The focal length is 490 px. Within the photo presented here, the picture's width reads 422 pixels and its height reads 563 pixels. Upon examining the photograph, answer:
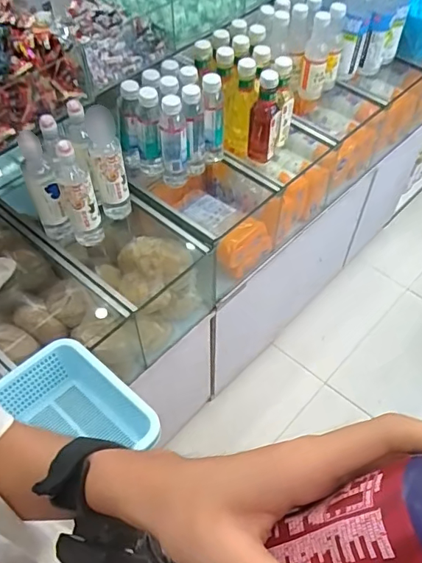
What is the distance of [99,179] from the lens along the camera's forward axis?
1069 millimetres

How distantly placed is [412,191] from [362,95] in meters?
0.919

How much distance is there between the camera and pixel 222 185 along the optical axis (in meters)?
1.302

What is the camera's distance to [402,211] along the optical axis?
89.80 inches

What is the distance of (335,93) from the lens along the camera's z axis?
5.005 ft

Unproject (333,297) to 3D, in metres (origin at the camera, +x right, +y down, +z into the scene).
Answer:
(0.518, 0.073, 2.041)

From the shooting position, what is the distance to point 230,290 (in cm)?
127.3

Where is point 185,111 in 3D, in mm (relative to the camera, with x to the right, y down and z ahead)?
(-53, -355, 1108)

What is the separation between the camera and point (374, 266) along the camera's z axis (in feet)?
6.740

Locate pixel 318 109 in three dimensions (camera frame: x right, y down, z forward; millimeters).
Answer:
(319, -496, 1518)

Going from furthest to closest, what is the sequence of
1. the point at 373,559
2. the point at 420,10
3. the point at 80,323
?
the point at 420,10 > the point at 80,323 > the point at 373,559

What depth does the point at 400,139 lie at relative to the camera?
168.1cm

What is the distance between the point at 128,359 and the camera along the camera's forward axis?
1.077 metres

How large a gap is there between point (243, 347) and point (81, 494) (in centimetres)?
146.6

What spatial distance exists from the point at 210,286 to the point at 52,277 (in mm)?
356

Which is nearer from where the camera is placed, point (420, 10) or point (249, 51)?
point (249, 51)

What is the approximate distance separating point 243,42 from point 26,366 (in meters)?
0.864

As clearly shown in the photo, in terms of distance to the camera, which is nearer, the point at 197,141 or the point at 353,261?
the point at 197,141

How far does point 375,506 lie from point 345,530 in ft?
0.051

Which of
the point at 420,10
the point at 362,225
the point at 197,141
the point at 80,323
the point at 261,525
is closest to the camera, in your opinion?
the point at 261,525

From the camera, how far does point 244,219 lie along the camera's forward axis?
115.5cm

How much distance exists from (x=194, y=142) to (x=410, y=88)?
2.442ft

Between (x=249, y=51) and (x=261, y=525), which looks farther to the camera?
(x=249, y=51)
